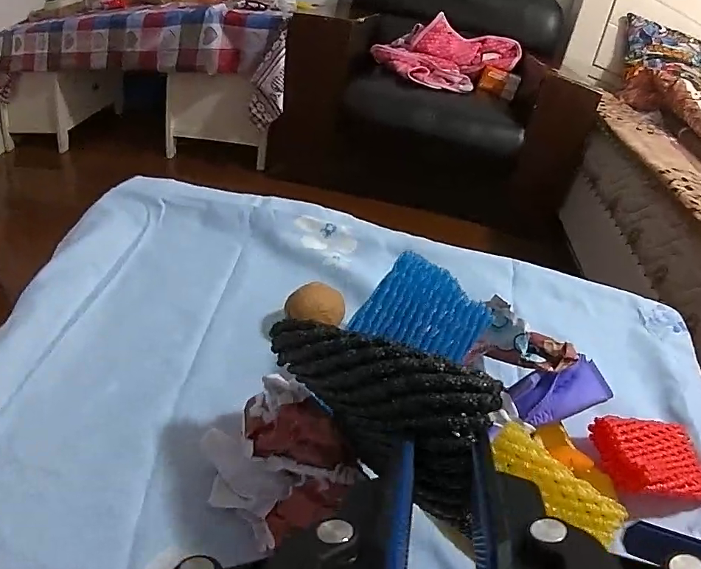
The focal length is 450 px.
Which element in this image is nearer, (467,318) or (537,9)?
(467,318)

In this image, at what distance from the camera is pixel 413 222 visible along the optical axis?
1.33 metres

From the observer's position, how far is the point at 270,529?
0.17 metres

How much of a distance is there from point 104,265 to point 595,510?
1.118ft

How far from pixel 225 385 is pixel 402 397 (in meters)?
0.14

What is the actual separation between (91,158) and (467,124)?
133.4cm

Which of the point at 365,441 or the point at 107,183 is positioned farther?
the point at 107,183

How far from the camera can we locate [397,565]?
0.07 m

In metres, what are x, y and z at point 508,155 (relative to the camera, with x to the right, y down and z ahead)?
(0.437, -0.378, 1.204)

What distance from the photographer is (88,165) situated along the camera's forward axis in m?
1.43

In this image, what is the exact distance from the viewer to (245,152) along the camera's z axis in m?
1.56

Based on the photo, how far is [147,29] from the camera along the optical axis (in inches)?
45.77

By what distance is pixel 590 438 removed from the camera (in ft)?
0.73

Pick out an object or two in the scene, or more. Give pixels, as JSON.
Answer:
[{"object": "black foam net", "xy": [399, 389]}]

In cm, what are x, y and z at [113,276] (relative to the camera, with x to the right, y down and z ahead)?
(-17.1, -1.0, 29.4)

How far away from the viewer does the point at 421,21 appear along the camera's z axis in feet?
4.70

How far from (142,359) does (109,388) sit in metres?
0.03

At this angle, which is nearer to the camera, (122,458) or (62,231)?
(122,458)
